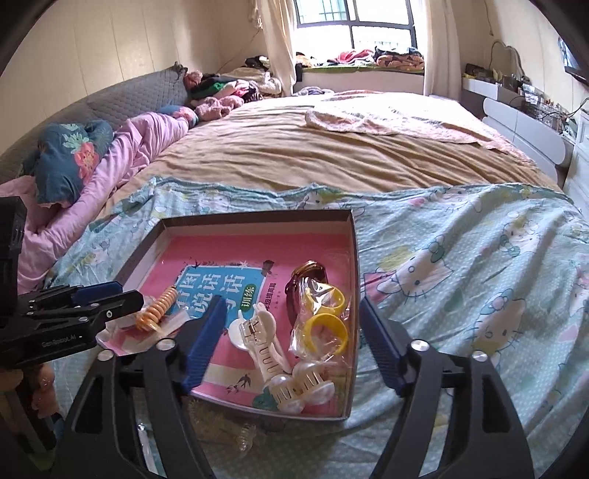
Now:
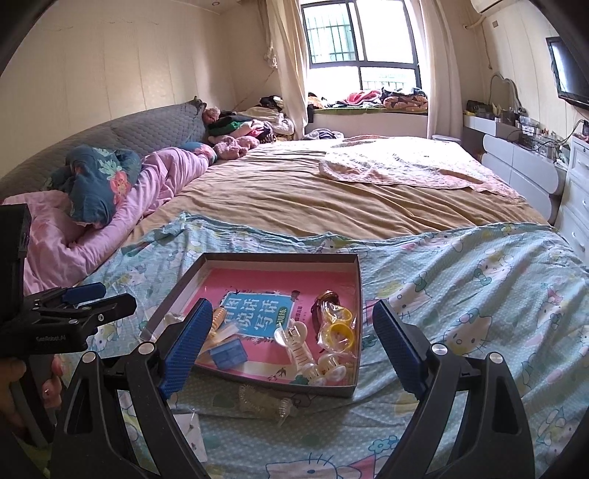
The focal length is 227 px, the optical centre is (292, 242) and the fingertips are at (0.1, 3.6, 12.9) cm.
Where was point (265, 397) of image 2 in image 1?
[222, 419]
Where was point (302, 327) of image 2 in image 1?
[268, 319]
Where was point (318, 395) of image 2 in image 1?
[294, 420]
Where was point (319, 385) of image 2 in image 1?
[293, 414]
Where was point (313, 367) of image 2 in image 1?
[284, 384]
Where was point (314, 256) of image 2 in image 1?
[294, 213]
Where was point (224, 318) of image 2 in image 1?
[174, 301]
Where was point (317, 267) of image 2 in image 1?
[298, 228]
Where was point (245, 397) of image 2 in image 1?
[197, 415]
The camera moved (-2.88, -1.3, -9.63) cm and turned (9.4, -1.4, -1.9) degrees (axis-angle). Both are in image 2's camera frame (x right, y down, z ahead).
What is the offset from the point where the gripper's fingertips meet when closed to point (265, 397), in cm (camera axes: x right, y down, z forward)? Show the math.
Same point in image 1: (222, 419)
Lens distortion: too large to triangulate
Estimated depth ~ 20.1 cm
Right of the camera ~ -2.9 cm
Down from the camera ~ 16.7 cm
From the fingertips = (right, down, depth) - fingertips = (-2.9, 16.7, 20.1) - (0.1, 3.6, 12.9) = (-3.0, 13.1, 7.2) cm
Between the fingers? no
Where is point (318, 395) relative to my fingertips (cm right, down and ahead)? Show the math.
Same point in image 1: (294, 420)
Lens distortion: too large to triangulate
Estimated depth ~ 20.5 cm
Right of the camera ~ 2.9 cm
Down from the camera ~ 16.6 cm
From the fingertips = (right, down, depth) - fingertips = (2.9, 16.6, 20.5) - (0.1, 3.6, 12.9) = (2.8, 13.0, 7.6) cm
Between the fingers? no
